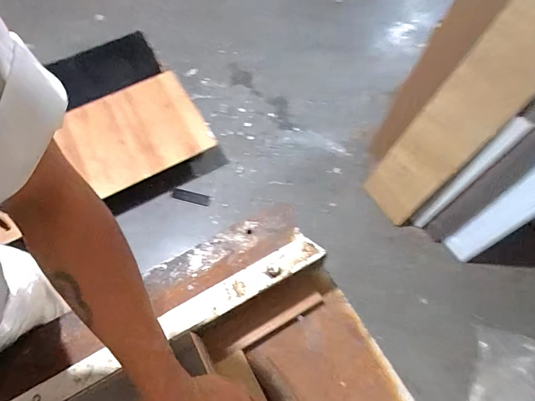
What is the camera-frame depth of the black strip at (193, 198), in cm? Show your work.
Opposite edges: (171, 192), (210, 202)
Physical span across the line of sight ~ 18.0 cm
Apparent span = sqrt((210 - 171)**2 + (202 - 192)**2) = 40 px
Focal length ~ 340 px
Depth = focal length * physical span / apparent span = 340 * 18.0 / 40 = 153.0 cm
